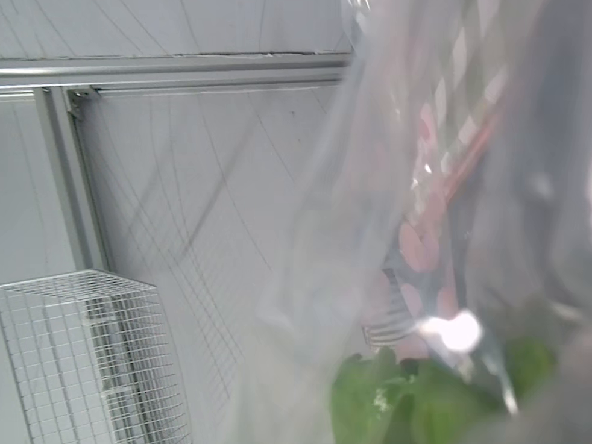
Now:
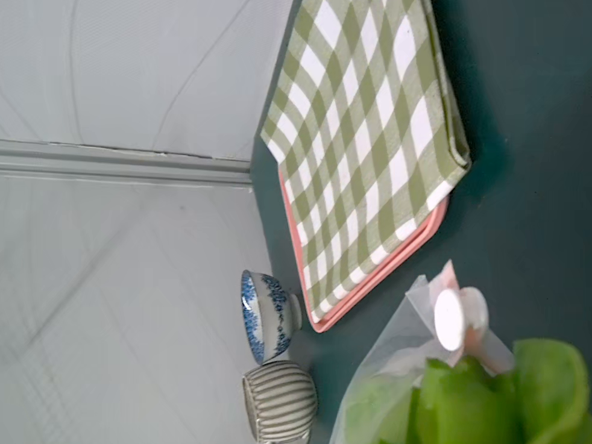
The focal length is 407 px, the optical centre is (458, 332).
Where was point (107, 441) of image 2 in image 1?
[249, 339]
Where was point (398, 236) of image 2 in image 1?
[487, 97]
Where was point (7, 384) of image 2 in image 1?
[173, 287]
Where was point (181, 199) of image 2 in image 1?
[290, 103]
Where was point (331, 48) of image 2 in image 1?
out of view
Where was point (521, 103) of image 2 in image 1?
out of view
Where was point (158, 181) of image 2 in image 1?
[269, 85]
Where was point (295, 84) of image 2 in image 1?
out of view
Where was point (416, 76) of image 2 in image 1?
out of view
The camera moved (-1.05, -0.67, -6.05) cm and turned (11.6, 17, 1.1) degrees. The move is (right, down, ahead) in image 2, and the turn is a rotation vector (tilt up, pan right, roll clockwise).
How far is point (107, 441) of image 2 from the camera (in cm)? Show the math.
Same point in image 1: (249, 339)
Lens distortion: small, but non-square pixels can throw off triangulation
Depth by eye ≈ 54.0 cm
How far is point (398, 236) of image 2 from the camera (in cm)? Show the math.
Same point in image 1: (487, 97)
Lens distortion: small, but non-square pixels can throw off triangulation
Depth by eye ≈ 29.5 cm
